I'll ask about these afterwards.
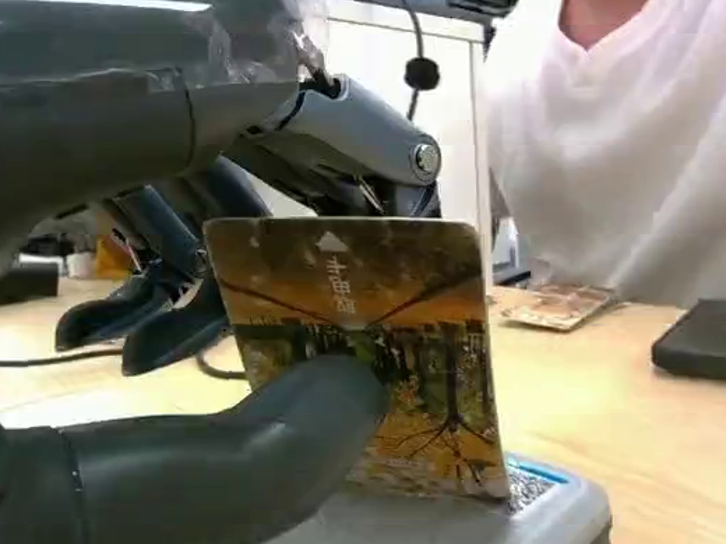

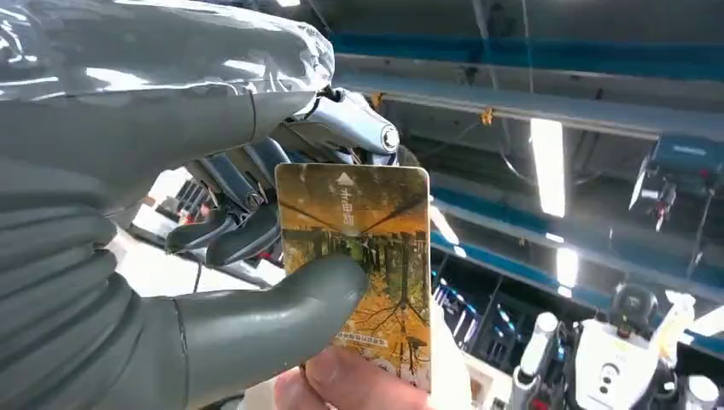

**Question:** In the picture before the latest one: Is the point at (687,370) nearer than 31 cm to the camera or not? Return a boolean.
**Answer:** False

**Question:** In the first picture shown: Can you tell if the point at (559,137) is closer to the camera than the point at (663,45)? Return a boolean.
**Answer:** False

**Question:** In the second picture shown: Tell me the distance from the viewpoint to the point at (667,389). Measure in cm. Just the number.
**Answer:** 144.1

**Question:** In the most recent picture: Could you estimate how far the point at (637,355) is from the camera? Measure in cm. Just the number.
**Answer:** 147.1

